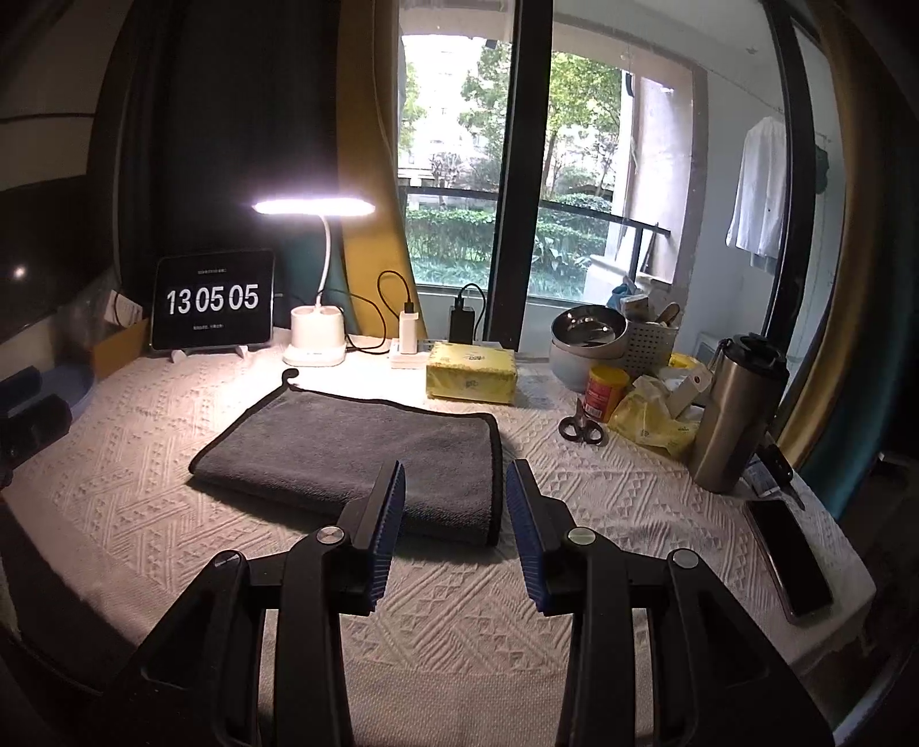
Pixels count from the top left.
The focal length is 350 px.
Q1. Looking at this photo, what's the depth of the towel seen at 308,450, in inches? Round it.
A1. It's 13 inches away.

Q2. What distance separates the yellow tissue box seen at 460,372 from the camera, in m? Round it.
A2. Roughly 0.46 meters from the viewpoint.

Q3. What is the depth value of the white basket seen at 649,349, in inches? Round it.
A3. That's 20 inches.

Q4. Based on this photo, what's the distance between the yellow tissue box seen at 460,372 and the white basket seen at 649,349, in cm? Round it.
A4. Somewhere around 31 centimeters.

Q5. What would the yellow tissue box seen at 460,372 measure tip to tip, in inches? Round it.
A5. I'd guess 5 inches.

